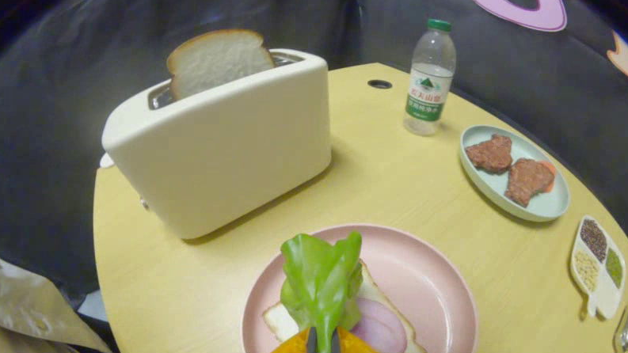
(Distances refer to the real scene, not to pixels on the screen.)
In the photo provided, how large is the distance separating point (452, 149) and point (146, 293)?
0.48 meters

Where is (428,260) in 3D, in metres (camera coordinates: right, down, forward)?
(0.105, 0.085, 0.209)

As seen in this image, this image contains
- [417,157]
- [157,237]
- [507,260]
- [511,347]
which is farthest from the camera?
[417,157]

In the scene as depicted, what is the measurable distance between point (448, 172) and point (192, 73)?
33.8 centimetres

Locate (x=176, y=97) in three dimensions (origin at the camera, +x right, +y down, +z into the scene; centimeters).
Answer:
(-11.6, -8.4, 19.2)

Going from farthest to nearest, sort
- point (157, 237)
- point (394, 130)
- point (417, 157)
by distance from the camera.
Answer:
point (394, 130) > point (417, 157) > point (157, 237)

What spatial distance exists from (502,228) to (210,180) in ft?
1.11

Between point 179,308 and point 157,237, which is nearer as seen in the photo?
point 179,308

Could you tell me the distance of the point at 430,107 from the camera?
1.138ft

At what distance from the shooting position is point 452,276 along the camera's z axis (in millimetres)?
190

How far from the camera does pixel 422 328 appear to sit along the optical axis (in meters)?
0.18

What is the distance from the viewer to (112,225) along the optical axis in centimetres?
30.3

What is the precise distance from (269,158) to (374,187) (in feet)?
0.47

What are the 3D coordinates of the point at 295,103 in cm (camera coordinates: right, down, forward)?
(-1.7, -7.7, 22.6)

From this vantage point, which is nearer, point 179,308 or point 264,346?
point 264,346

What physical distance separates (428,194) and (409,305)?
0.550ft

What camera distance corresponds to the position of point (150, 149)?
170 millimetres

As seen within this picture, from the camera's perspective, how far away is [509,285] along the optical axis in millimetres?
204

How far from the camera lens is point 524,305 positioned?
0.594 feet

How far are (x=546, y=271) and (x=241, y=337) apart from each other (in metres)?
0.36

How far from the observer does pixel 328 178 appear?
1.099ft

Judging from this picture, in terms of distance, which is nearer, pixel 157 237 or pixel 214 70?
pixel 214 70

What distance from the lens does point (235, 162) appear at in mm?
229
